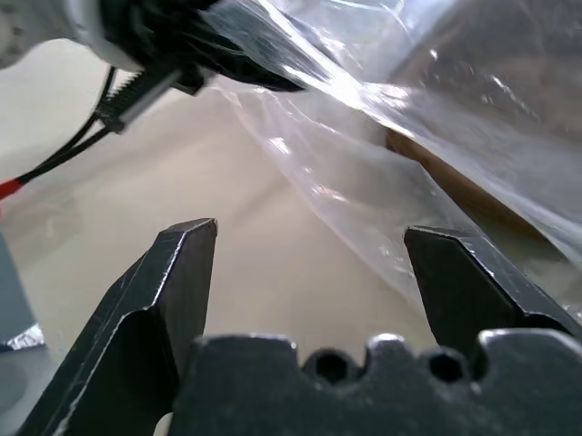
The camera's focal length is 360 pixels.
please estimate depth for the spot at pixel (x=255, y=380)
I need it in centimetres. Approx. 5.0 centimetres.
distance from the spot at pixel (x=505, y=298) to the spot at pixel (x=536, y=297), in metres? Approx. 0.005 metres.
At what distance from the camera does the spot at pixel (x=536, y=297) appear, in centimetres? Approx. 6.1 centimetres.
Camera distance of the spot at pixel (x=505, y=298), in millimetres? Approx. 62 millimetres.
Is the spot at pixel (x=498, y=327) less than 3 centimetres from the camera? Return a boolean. False
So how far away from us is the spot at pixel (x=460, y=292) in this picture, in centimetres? Approx. 7.3 centimetres.
